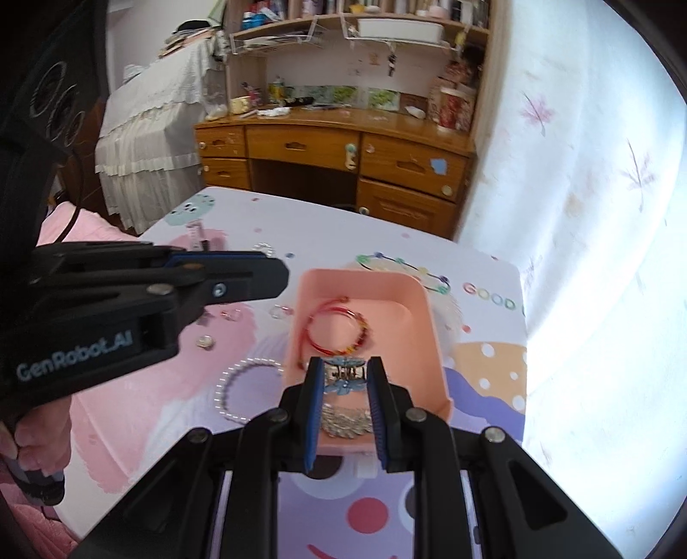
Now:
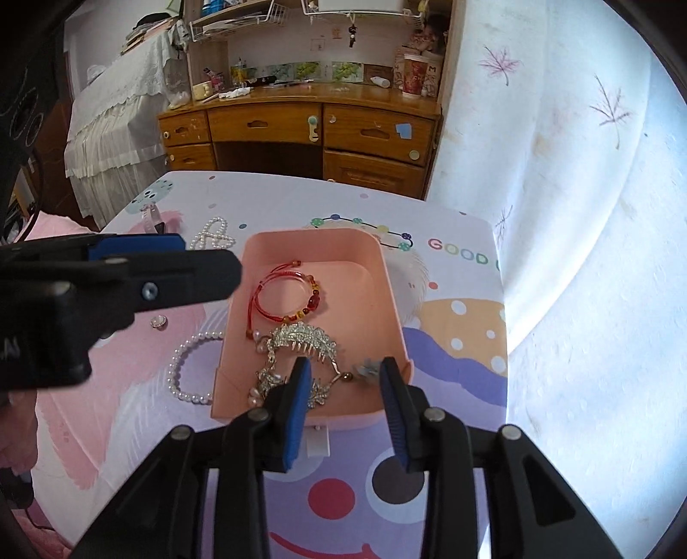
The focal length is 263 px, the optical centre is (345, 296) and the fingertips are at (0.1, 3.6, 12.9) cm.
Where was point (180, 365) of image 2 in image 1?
[228, 387]
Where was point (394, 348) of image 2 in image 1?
[433, 385]
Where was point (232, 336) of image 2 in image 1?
[284, 365]
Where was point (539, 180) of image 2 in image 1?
[569, 238]
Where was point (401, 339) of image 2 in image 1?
[443, 380]
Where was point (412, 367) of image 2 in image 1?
[451, 405]
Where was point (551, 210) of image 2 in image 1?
[577, 266]
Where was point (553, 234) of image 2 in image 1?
[578, 289]
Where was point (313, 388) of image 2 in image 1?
[361, 416]
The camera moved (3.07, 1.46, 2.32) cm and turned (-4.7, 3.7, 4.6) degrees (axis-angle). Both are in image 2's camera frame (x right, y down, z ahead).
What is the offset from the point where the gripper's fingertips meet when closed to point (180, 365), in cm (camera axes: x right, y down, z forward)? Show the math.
Match in image 1: (228, 387)
Lens distortion: too large to triangulate
Estimated depth ≈ 20.2 cm
Right of the camera ≈ -15.2 cm
Down from the camera ≈ 6.4 cm
From the fingertips = (right, down, depth) − fingertips = (-15.2, 6.4, 20.2) − (0.1, 3.6, 12.9) = (-15.3, 2.8, 7.3) cm
Is that point where the fingertips would close? no
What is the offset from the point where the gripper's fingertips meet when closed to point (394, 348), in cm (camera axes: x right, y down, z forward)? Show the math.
Match in image 1: (433, 385)
Lens distortion: too large to triangulate
Estimated depth ≈ 19.0 cm
Right of the camera ≈ 3.7 cm
Down from the camera ≈ 3.8 cm
From the fingertips = (right, down, depth) − fingertips = (3.7, 3.8, 19.0) − (0.1, 3.6, 12.9) = (3.6, 0.2, 6.1) cm
Is that point where the fingertips would close? no
